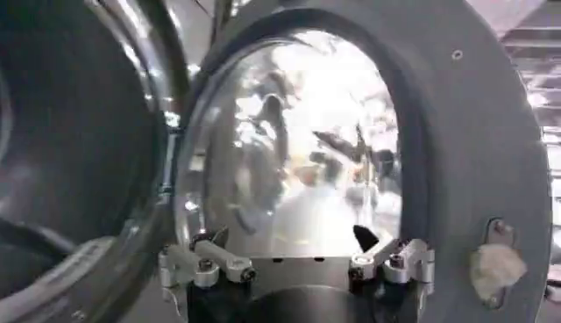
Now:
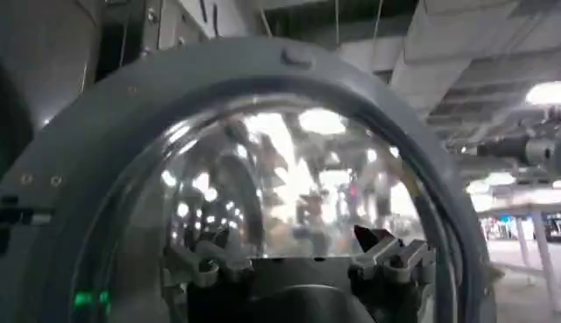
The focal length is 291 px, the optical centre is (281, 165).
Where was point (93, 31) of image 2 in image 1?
[206, 25]
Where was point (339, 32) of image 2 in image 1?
out of view
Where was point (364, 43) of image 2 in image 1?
out of view
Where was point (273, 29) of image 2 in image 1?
out of view
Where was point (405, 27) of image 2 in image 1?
out of view
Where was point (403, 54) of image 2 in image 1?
out of view
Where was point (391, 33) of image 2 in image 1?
out of view
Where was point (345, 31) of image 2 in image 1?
out of view
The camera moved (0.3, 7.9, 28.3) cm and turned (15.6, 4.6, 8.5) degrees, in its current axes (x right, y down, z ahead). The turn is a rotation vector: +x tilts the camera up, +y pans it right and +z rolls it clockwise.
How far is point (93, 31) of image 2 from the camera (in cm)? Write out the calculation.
Same point in image 1: (206, 25)
Lens distortion: small
Corrected for the turn = (206, 25) rotated by (-15.6, -4.6, -8.5) degrees = (174, 124)
Parallax in y = 124 - 31 = 93 px
Pixels from centre = 124 - 165 = -41 px
Depth = (focal length × move down - pixels from centre × move ahead) / parallax = (291 × 7.9 - (-41) × 28.3) / 93 = (2298.9 - (-1160.3)) / 93 = 3459.2 / 93 = 37.2 cm
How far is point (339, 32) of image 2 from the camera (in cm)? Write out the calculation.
Same point in image 1: out of view, so can't triangulate
Depth by eye ≈ 520.6 cm
